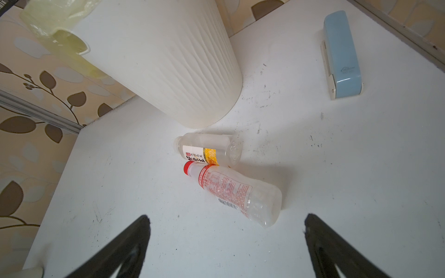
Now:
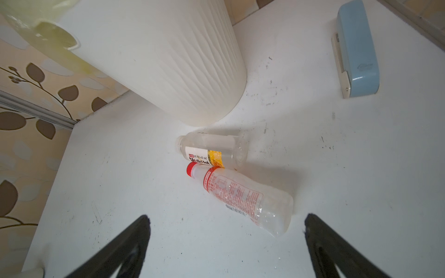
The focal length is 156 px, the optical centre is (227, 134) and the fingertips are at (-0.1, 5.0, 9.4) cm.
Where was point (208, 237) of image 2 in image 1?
[202, 233]
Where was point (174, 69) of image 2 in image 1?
[172, 72]
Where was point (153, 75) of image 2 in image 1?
[153, 78]
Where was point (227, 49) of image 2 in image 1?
[222, 55]
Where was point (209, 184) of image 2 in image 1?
[203, 180]
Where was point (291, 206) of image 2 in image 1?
[279, 199]
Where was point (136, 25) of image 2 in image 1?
[139, 32]
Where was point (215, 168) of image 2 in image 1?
[210, 165]
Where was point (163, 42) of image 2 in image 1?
[163, 47]
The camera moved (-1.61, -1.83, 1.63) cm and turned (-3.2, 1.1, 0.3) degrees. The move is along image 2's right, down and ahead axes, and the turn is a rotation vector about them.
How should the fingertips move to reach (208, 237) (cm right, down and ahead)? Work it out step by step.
Match in image 1: (202, 233)
Lens distortion: small
Corrected for the turn = (202, 233) rotated by (3.2, -1.1, -0.3) degrees = (200, 222)
Disparity in y = 222 − 237 = -15 px
Pixels from centre = 222 − 134 = 88 px
Depth = (focal length × move down − pixels from centre × move ahead) ÷ disparity = (156 × (-1.83) − 88 × 1.63) ÷ (-15) = (-285.48 − 143.44) ÷ (-15) = -428.92 ÷ (-15) = 28.6 cm
Right of the camera ≈ -3.6 cm
Down from the camera ≈ 17.8 cm
From the fingertips = (right, down, depth) − fingertips = (-3.6, 17.8, 28.6) − (-0.1, 5.0, 9.4) = (-3.5, 12.8, 19.2) cm
Would closing now pinch that exact spot? no
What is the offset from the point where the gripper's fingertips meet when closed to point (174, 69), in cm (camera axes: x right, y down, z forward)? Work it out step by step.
Match in image 1: (172, 72)
Lens distortion: small
Corrected for the turn = (172, 72) rotated by (3.2, -1.1, -0.3) degrees = (167, 61)
Disparity in y = 61 − 69 = -8 px, too small to triangulate
Depth by eye ≈ 22.8 cm
Right of the camera ≈ -7.8 cm
Down from the camera ≈ -9.0 cm
From the fingertips = (right, down, depth) − fingertips = (-7.8, -9.0, 22.8) − (-0.1, 5.0, 9.4) = (-7.7, -14.0, 13.4) cm
Would closing now pinch that exact spot? no
